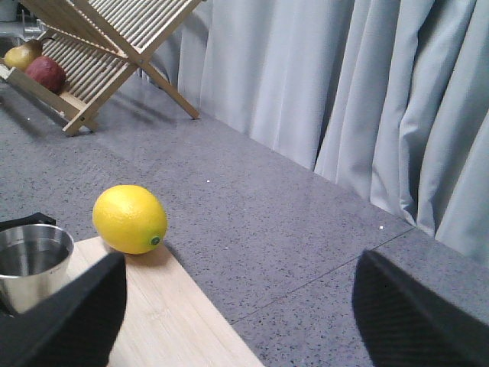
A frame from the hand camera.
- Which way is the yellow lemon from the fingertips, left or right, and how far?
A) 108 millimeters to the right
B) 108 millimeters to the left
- B
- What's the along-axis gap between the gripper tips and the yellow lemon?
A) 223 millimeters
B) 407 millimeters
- A
